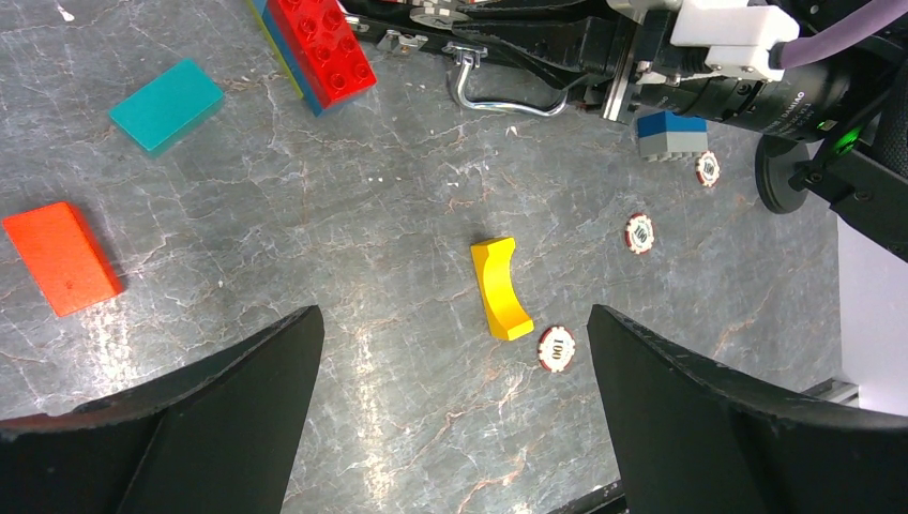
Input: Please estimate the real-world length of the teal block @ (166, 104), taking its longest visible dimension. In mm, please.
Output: 51
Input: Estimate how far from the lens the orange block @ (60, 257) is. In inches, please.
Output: 8.6
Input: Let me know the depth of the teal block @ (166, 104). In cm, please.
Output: 24.0
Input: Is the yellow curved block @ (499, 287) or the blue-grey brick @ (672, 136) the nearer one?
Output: yellow curved block
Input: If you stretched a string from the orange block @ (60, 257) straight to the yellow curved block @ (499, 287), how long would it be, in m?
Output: 0.266
